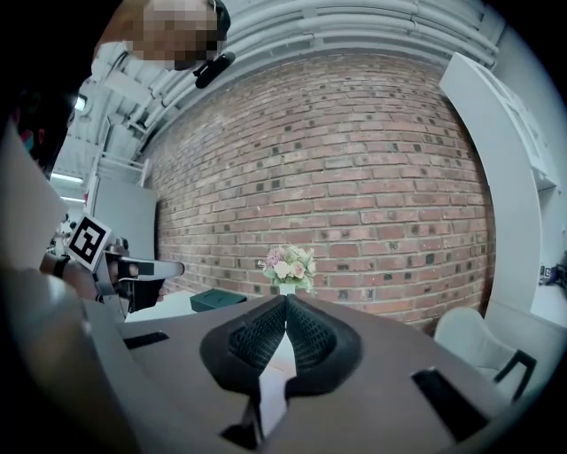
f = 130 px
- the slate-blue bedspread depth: not visible
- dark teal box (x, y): column 217, row 301
